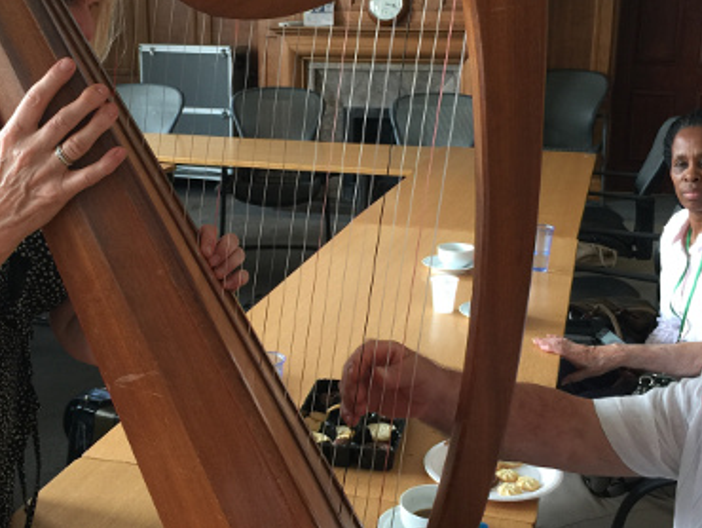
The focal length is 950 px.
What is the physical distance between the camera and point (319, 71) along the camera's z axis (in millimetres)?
7248

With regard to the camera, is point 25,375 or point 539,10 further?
point 25,375

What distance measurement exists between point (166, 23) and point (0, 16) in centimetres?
705

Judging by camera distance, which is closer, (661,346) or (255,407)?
(255,407)

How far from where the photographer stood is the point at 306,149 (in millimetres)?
4540

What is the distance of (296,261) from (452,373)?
11.1 feet

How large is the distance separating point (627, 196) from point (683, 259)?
1518mm

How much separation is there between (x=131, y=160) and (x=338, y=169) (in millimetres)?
2906

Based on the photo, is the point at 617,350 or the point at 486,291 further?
the point at 617,350

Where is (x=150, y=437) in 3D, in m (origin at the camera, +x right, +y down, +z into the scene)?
(-0.16, 0.14, 0.77)

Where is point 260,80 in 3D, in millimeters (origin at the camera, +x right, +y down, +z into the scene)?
(-685, -1390, 7144)

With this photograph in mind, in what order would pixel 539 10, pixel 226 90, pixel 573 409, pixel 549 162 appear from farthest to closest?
1. pixel 226 90
2. pixel 549 162
3. pixel 573 409
4. pixel 539 10

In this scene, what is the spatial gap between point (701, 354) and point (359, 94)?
461 cm

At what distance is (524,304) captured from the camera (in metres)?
0.75

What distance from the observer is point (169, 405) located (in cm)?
77

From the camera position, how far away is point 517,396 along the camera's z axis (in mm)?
1333

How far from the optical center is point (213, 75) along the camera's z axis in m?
6.81

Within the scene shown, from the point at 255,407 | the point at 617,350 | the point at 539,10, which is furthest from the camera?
the point at 617,350

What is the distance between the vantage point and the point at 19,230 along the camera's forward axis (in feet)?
2.51

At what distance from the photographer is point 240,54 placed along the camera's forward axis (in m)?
7.06

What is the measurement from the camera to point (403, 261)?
246 cm

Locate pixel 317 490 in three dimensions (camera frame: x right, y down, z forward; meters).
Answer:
(-0.03, 0.21, 0.88)

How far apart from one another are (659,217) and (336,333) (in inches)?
203
